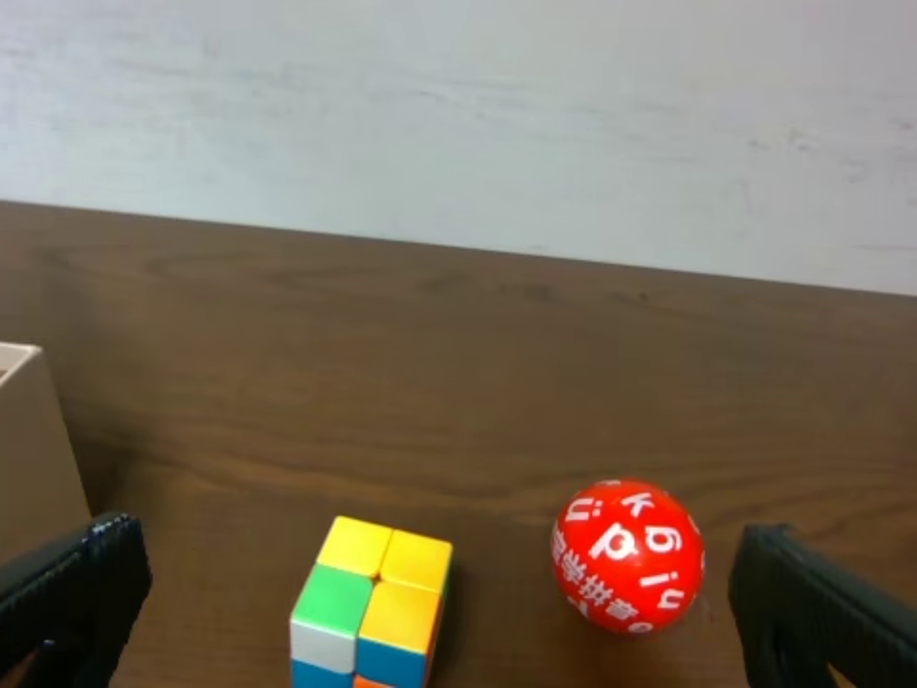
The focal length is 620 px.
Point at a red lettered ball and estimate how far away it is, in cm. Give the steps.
Pixel: (629, 557)
Endpoints: (628, 480), (628, 631)
Apparent size = 631 - 480 = 151 px
Actual size ~ 6.0 cm
Distance = focal length * actual size / apparent size = 620 * 6.0 / 151 = 24.6 cm
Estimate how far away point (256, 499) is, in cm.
31.9
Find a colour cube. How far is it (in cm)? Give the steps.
Pixel: (369, 604)
Endpoints: (299, 598), (437, 625)
Apparent size = sqrt((437 - 299)**2 + (625 - 598)**2) = 141 px
Actual size ~ 4.9 cm
Distance = focal length * actual size / apparent size = 620 * 4.9 / 141 = 21.5 cm
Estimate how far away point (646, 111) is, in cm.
54.3
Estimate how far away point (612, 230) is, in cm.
60.0
